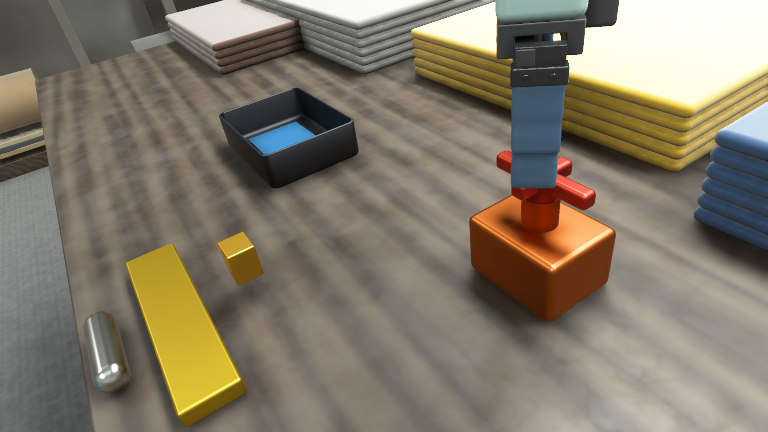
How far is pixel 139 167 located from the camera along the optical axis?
0.727m

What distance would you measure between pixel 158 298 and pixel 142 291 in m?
0.023

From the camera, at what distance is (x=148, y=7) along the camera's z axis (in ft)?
10.262

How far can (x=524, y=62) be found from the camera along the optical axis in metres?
0.280

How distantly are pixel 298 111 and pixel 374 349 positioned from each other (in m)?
0.488

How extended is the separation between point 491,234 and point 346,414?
179 mm

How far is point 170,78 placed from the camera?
105.3 cm

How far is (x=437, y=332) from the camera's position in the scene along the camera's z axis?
406 mm

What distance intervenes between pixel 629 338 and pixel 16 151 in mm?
3019

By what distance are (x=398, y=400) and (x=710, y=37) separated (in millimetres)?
600

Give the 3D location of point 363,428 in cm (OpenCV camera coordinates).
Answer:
(-1.4, 14.7, 34.6)

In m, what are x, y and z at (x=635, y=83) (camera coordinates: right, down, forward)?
(0.277, -0.146, 0.549)

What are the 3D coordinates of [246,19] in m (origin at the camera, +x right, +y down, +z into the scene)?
(-0.308, -0.441, 1.120)

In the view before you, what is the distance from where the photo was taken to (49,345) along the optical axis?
154.0 cm

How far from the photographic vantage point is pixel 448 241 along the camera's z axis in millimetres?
498

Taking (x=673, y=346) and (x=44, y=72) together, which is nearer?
(x=673, y=346)

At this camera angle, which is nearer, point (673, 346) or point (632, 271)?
point (673, 346)

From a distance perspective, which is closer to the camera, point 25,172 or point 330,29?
point 330,29

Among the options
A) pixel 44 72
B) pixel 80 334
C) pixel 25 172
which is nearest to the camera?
pixel 80 334

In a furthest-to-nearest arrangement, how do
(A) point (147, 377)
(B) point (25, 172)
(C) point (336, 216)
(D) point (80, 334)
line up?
(B) point (25, 172) → (C) point (336, 216) → (D) point (80, 334) → (A) point (147, 377)

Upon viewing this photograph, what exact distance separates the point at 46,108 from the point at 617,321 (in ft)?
3.596

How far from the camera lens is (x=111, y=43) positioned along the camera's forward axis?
338.2 cm

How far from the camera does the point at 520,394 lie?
1.153 ft
